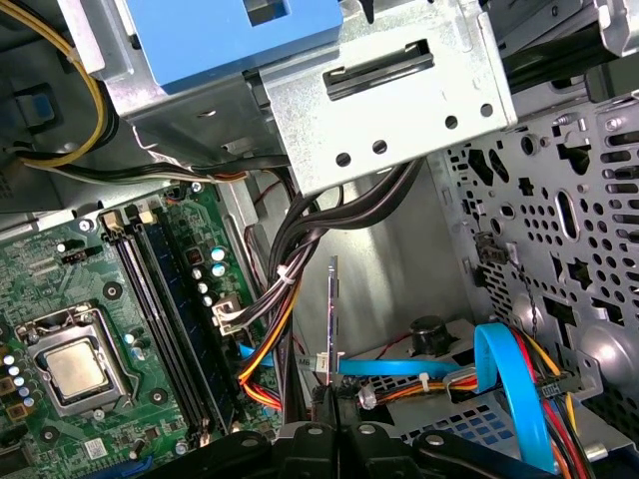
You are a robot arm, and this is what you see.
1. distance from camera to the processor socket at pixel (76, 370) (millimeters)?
I'd estimate 249 millimeters.
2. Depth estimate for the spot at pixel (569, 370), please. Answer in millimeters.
192 millimeters, roughly.
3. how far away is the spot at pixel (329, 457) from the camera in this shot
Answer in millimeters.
Roughly 88 millimeters.
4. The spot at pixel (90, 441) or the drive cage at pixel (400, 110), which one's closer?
It looks like the drive cage at pixel (400, 110) is nearer.
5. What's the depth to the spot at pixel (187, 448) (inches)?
Roughly 10.2 inches.
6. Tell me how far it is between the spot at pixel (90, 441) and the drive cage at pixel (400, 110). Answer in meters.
Roughly 0.282 meters in a straight line.
